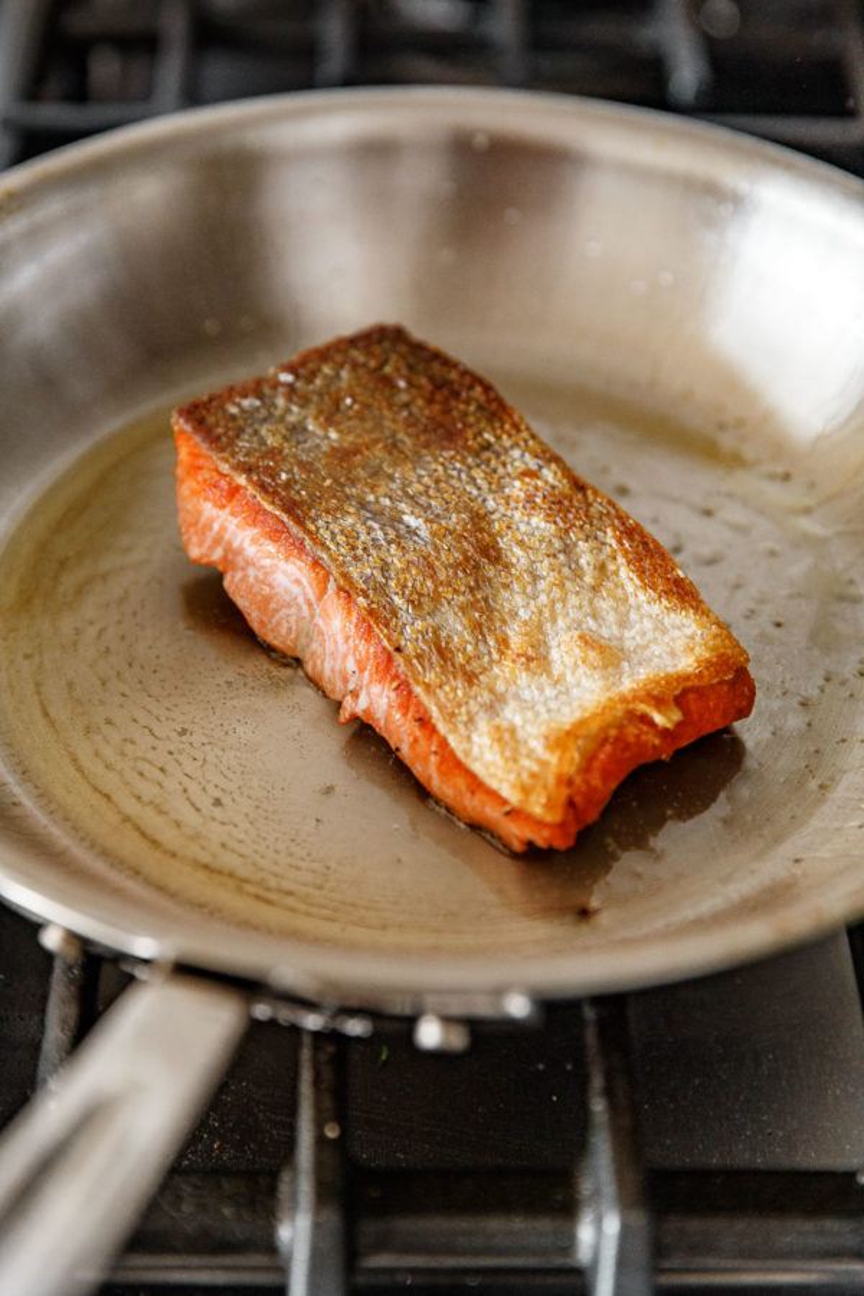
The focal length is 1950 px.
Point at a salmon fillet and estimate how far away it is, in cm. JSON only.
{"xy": [454, 581], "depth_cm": 38.1}
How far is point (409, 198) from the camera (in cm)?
48.0
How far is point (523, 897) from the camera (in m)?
0.358
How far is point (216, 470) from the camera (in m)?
0.402
